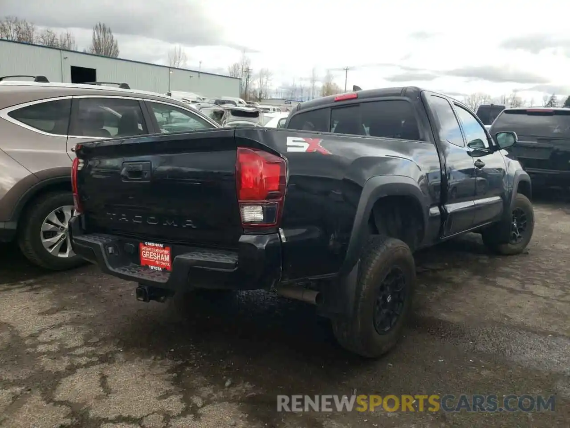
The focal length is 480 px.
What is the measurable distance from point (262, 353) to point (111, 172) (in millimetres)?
1558

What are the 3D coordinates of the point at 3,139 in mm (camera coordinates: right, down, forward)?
(-2472, -652, 4199)

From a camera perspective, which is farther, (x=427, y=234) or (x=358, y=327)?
(x=427, y=234)

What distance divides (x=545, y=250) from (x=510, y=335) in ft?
9.75

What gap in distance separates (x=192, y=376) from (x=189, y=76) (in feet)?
162

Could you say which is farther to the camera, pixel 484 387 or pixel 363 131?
pixel 363 131

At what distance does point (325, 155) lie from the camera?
270cm

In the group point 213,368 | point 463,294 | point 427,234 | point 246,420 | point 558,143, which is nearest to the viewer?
point 246,420

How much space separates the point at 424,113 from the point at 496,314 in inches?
69.7

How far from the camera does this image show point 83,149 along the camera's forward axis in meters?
3.29

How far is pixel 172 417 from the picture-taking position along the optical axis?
8.21 ft

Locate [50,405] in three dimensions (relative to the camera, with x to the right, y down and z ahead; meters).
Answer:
(-1.27, 1.04, 2.60)

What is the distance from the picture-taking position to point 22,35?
67125 millimetres

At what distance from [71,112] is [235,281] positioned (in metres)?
3.24

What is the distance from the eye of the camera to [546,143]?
8.61 m

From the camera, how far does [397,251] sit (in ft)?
10.3

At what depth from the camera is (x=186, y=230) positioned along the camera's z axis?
2.77 m

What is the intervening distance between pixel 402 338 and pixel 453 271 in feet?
6.43

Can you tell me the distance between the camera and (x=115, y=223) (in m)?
3.16

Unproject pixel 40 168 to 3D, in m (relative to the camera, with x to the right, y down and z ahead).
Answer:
(-2.23, -0.42, 4.35)

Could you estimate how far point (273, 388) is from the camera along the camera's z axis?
2.79m

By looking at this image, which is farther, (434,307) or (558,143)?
(558,143)

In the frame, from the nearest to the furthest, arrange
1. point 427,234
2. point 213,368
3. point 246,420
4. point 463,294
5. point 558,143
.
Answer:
point 246,420 < point 213,368 < point 427,234 < point 463,294 < point 558,143
